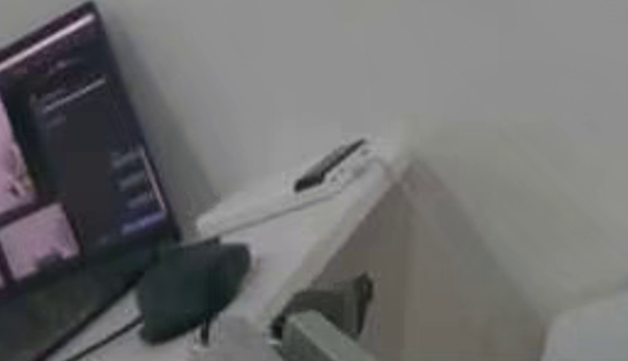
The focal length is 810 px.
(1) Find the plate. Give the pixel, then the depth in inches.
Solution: not visible
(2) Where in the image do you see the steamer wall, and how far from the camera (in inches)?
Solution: not in this picture
